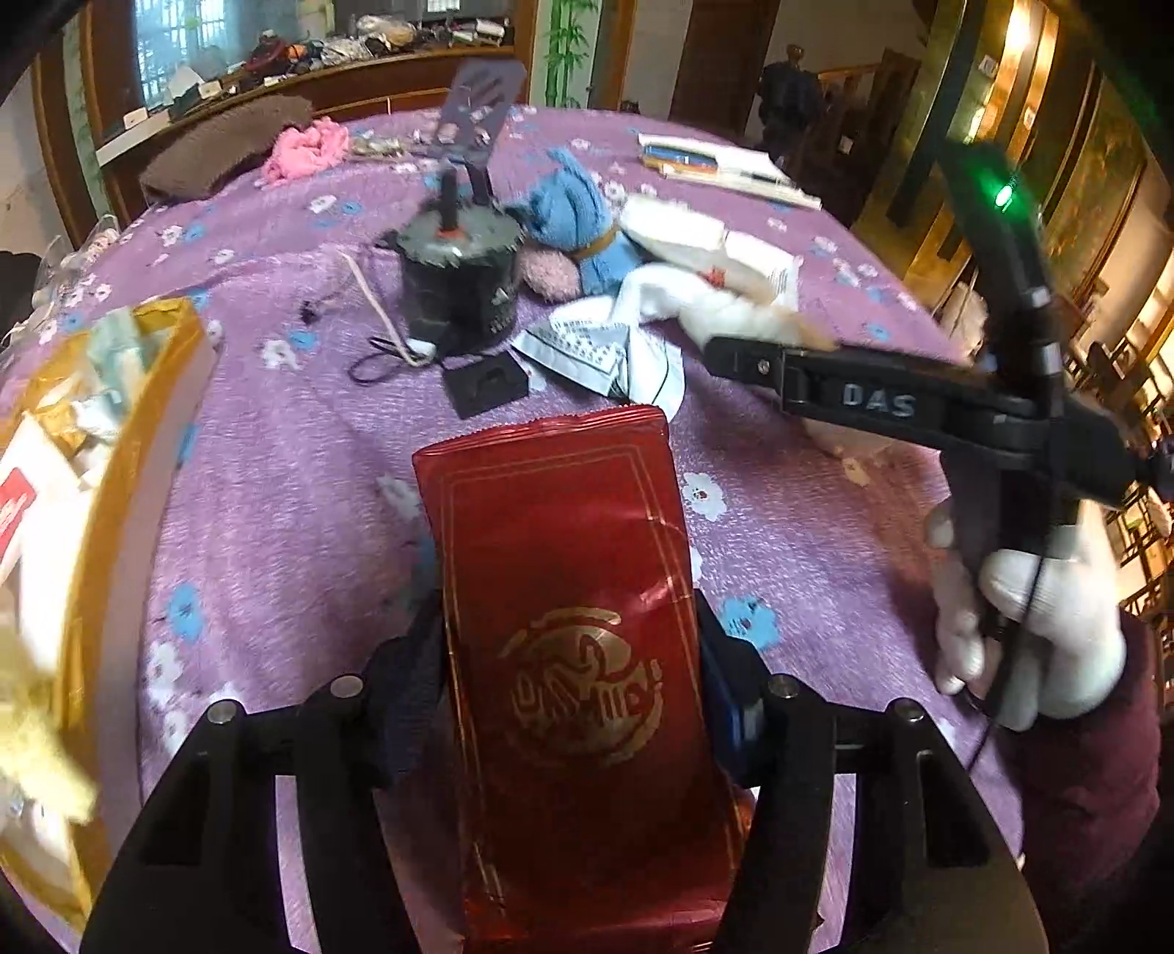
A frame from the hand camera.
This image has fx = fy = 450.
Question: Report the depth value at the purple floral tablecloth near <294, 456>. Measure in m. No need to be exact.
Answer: approx. 0.16 meters

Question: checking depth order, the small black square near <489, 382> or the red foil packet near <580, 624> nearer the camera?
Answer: the red foil packet

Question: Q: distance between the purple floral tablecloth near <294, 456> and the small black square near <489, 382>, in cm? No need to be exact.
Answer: approx. 9 centimeters

